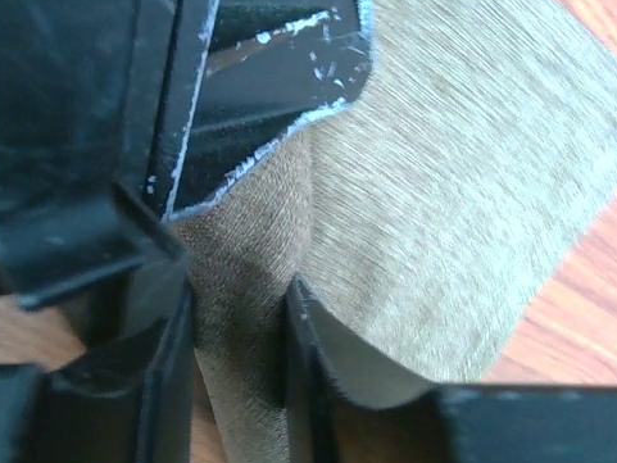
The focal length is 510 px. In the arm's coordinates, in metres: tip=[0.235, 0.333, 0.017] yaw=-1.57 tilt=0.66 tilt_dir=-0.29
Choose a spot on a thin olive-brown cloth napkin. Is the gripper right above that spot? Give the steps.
Thin olive-brown cloth napkin: pixel (423, 208)
Going straight down, the gripper lands at: (240, 282)
Error right in the image ≈ 0.061 m
Error up in the image ≈ 0.018 m
Image right, in the arm's axes = (cos(yaw), sin(yaw)) = (cos(-1.57), sin(-1.57)) = (0.001, -1.000)
Image up, in the arm's axes = (-sin(yaw), cos(yaw)) = (1.000, 0.001)
Move = error right × image right + error up × image up = 0.061 × (0.001, -1.000) + 0.018 × (1.000, 0.001) = (0.018, -0.061) m
Target = tip + move = (0.235, 0.333) + (0.018, -0.061) = (0.253, 0.272) m
Distance to move = √(0.018² + (-0.061)²) = 0.064 m
Lined up (within 0.02 m)? 0.064 ≥ 0.02, so no
